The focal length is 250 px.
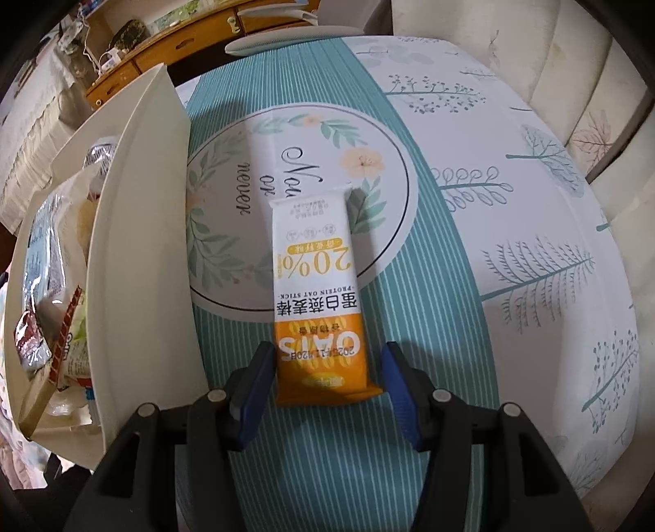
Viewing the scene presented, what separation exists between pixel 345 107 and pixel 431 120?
0.08 meters

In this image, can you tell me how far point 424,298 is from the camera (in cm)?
13.5

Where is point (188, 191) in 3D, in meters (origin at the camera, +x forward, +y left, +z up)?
(0.175, 0.117, 0.075)

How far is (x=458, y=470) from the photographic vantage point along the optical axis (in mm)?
43

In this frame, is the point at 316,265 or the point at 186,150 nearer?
the point at 316,265

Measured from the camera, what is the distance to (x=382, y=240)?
0.15 m

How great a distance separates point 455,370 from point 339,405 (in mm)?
67

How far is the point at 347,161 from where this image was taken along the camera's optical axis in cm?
16.7

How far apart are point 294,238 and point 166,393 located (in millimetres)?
102

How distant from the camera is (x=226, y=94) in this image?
0.721ft

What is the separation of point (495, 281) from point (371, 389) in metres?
0.10

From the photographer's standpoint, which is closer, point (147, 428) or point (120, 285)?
point (147, 428)

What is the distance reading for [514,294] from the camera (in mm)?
129

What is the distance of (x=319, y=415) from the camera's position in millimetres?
122

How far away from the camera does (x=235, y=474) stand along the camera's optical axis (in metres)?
0.11

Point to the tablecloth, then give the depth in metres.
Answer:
(532, 228), 0.139 metres

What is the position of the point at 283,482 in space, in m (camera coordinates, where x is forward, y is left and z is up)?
(0.110, 0.026, -0.117)

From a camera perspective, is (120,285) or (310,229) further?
(310,229)
